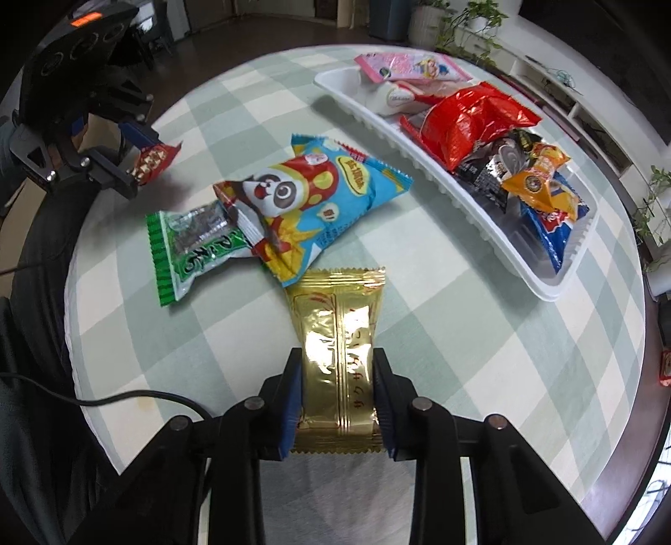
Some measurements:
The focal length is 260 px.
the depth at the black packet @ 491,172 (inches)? Maybe 5.9 in.
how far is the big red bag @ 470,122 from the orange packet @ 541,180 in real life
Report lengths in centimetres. Best guess: 7.0 cm.
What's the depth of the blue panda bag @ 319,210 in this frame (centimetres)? I'd say 12.4 cm.
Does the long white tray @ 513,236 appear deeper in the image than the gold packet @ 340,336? yes
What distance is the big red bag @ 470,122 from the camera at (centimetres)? Somewhere near 14.5 cm.
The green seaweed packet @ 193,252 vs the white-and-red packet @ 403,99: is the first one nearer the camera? yes
